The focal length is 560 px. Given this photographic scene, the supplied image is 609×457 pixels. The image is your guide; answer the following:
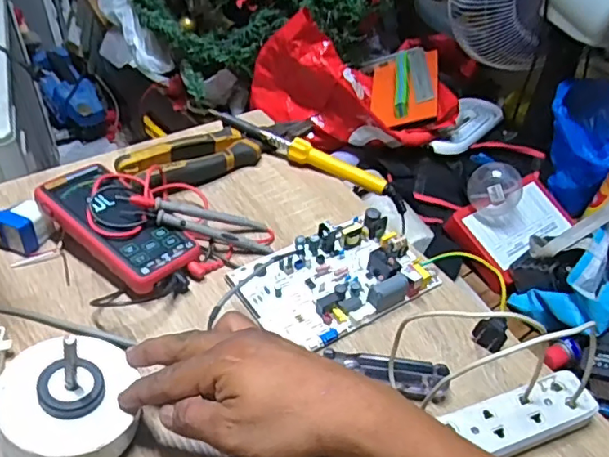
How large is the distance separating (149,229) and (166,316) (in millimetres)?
87

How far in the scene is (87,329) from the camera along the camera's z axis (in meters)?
0.479

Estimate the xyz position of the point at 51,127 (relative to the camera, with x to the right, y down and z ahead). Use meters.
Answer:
(-0.793, -0.312, 1.839)

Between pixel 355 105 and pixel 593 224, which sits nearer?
pixel 593 224

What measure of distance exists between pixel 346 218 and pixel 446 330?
166 mm

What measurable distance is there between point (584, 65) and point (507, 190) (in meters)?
0.316

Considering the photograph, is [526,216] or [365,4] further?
[365,4]

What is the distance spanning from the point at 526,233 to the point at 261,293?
67.4 centimetres

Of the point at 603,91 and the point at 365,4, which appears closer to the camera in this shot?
the point at 603,91

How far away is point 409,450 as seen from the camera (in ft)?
1.012

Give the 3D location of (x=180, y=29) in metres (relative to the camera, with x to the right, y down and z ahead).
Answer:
(-0.254, -0.406, 1.213)

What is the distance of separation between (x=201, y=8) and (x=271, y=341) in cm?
107.7

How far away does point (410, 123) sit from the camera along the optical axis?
1.106m

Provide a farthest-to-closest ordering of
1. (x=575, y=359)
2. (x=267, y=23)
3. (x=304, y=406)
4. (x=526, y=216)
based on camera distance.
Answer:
(x=267, y=23) → (x=526, y=216) → (x=575, y=359) → (x=304, y=406)

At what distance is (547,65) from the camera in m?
1.051

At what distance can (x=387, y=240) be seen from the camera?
549 mm

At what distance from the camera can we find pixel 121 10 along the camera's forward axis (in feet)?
4.625

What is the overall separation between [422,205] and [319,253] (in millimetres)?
582

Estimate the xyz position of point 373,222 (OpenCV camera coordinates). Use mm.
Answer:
(70, -5, 568)

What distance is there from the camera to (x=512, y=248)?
986 millimetres

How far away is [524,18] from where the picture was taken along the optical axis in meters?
1.006

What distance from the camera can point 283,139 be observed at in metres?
0.658

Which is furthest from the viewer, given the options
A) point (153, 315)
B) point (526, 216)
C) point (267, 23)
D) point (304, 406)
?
point (267, 23)
